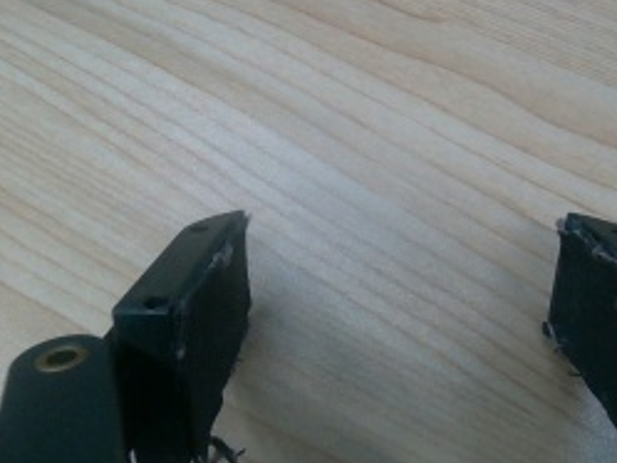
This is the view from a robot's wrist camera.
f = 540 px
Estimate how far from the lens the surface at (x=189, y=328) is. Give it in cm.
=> Around 6.8 centimetres
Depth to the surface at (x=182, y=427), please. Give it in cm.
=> Around 6.8 centimetres
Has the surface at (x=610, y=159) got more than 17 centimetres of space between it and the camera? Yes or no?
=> No
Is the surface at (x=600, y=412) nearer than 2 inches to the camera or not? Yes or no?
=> No
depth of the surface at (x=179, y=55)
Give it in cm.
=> Around 14.6 centimetres
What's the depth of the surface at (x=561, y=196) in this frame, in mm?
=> Around 117 millimetres
